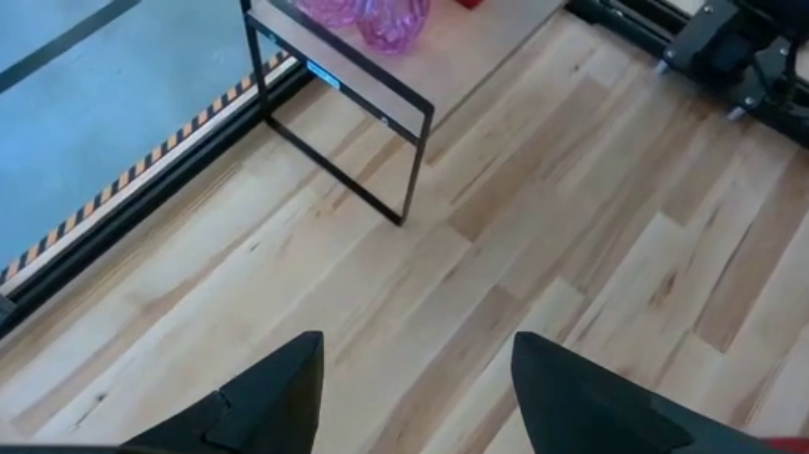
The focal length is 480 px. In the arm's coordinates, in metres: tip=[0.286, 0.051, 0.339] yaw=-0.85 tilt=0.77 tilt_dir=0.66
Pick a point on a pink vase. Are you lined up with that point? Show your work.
Pink vase: at (400, 31)
Going straight down, the gripper lands at: (372, 451)
Offset right in the image ~ 0.013 m
Offset up in the image ~ 0.306 m
Image right, in the arm's axes = (cos(yaw), sin(yaw)) = (cos(-0.85), sin(-0.85)) = (0.660, -0.751)
Image up, in the arm's axes = (-sin(yaw), cos(yaw)) = (0.751, 0.660)
Move = offset right * image right + offset up * image up = 0.013 * (0.660, -0.751) + 0.306 * (0.751, 0.660) = (0.238, 0.192) m
New position = tip + move = (0.286, 0.051) + (0.238, 0.192) = (0.524, 0.243) m
Distance to move = sqrt(0.238**2 + 0.192**2) = 0.306 m
Lined up (within 0.02 m)? 0.306 >= 0.02, so no
